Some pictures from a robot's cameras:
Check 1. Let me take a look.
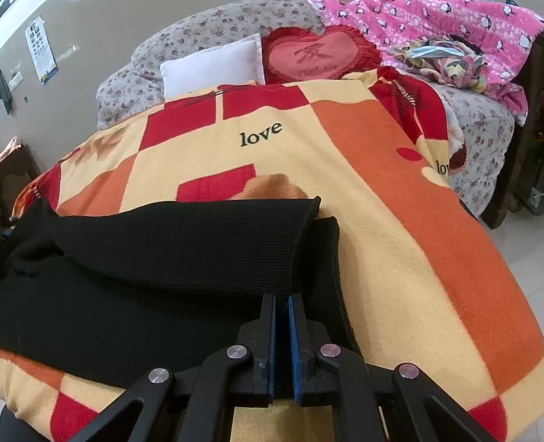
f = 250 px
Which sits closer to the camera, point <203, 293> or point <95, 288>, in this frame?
Point <203, 293>.
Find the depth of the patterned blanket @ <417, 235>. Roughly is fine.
Roughly 14 centimeters.
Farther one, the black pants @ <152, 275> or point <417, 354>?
The black pants @ <152, 275>.
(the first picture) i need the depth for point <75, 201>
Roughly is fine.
Roughly 33 centimeters.
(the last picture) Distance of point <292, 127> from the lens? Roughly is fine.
Roughly 28 centimeters.
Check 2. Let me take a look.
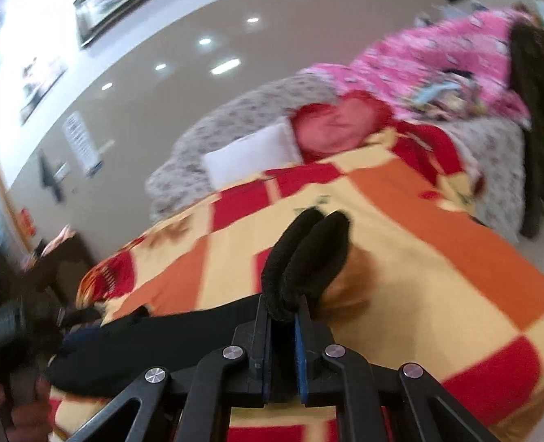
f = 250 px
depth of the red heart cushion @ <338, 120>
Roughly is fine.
Roughly 94 centimeters.
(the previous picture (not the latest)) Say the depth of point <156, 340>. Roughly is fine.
Roughly 12 centimeters.
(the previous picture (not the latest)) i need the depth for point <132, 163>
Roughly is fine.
Roughly 31 centimeters.
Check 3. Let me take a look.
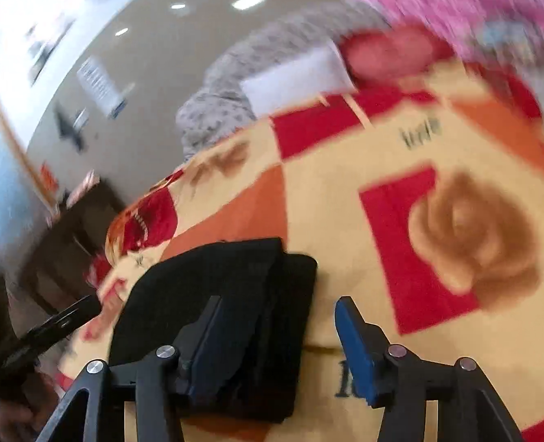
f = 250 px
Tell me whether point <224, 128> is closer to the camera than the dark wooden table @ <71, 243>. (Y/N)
Y.
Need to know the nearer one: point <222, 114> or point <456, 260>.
Point <456, 260>.
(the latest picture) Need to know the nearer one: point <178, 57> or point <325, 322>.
Point <325, 322>.
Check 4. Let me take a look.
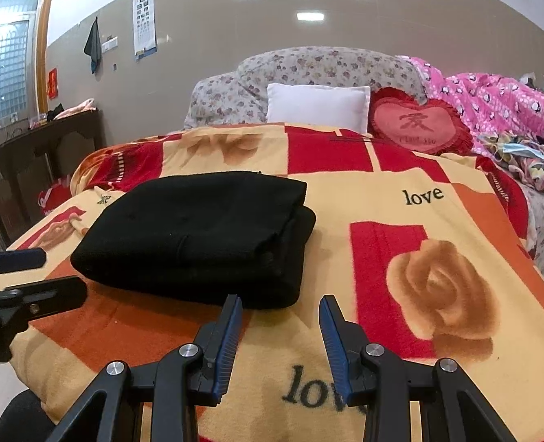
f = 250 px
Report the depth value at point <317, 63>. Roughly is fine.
Roughly 93 centimeters.
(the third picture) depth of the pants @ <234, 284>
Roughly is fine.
Roughly 17 centimeters.
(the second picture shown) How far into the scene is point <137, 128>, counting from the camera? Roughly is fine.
Roughly 141 centimeters.
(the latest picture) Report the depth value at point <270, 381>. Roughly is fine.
Roughly 12 centimeters.
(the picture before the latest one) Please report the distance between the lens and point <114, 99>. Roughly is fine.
Roughly 132 centimeters.
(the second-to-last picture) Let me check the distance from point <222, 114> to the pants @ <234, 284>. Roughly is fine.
Roughly 102 centimeters.
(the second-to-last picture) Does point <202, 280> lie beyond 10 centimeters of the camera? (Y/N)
Y.
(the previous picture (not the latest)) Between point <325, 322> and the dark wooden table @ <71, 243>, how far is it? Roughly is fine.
Roughly 249 centimeters.
